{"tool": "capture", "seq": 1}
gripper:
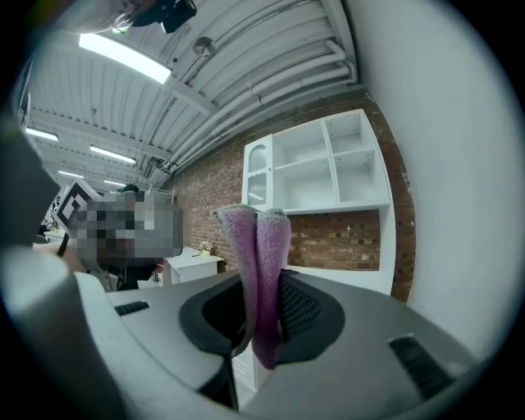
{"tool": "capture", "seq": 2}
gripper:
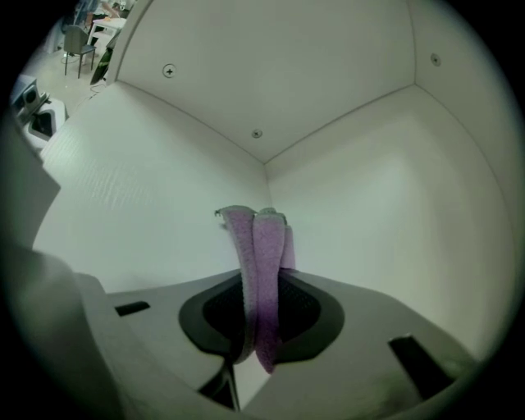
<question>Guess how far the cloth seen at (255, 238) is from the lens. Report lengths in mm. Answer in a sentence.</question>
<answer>In camera coordinates, the cloth seen at (255, 238) has a depth of 95 millimetres.</answer>
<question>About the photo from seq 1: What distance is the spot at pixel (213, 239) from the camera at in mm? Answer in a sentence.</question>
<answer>Seen from the camera, the spot at pixel (213, 239) lies at a depth of 1695 millimetres.</answer>
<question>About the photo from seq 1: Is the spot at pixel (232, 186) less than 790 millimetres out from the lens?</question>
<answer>no</answer>
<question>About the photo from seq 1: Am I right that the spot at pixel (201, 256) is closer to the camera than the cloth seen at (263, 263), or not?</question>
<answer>no</answer>
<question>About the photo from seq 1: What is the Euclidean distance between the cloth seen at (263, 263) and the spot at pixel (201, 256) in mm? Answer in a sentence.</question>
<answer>The 3D distance between the cloth seen at (263, 263) and the spot at pixel (201, 256) comes to 1746 millimetres.</answer>
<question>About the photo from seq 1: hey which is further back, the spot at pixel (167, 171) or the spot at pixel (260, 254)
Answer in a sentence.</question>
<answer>As for the spot at pixel (167, 171) and the spot at pixel (260, 254), the farther away is the spot at pixel (167, 171).</answer>
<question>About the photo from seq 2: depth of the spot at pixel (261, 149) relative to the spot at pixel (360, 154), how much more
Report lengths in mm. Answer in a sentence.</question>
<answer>Compared with the spot at pixel (360, 154), the spot at pixel (261, 149) is farther from the lens by 68 millimetres.</answer>
